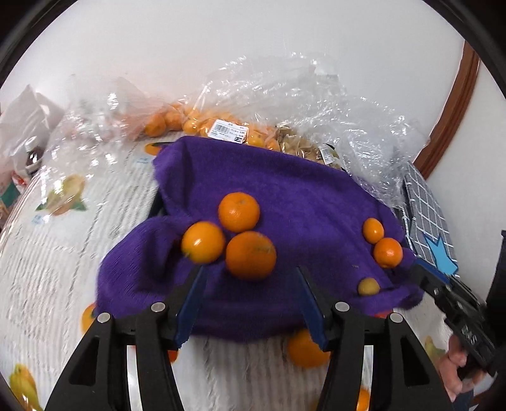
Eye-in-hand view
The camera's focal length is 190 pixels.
If the small orange at (202, 243) and the smaller orange fruit at (373, 230) were packed into a tray keeping their left-to-right order from the photo, which end would the small orange at (202, 243) go in, right or left? left
If the box drawn around the smaller orange fruit at (373, 230) is expanded until it covers the small orange at (202, 243) too, which vertical edge of the box stays where it was, the left or right one? right
Would the camera flash's light be stronger by the time it reached the smaller orange fruit at (373, 230) than at the small orange at (202, 243)? no
